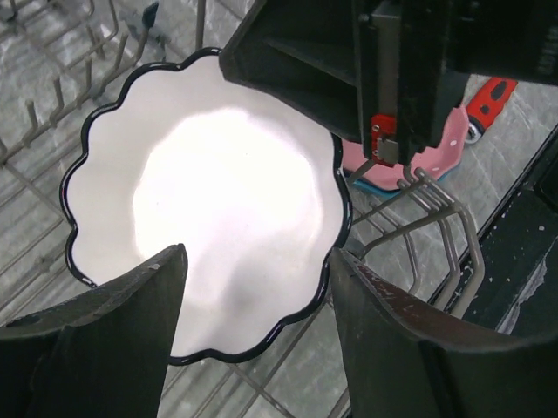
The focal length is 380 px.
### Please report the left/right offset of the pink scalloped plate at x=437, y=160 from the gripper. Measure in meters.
Right 0.174 meters

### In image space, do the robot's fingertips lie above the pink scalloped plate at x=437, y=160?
Nope

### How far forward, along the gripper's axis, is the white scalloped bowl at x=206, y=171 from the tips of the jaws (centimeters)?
5.7 centimeters

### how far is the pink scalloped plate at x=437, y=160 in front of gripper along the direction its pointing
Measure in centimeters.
20.8 centimeters

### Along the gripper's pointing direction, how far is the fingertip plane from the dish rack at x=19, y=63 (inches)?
9.8 inches

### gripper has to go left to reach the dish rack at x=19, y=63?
Yep

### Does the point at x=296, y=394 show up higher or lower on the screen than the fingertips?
Lower

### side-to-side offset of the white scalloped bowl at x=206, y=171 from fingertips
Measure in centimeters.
Left 2.9 centimeters

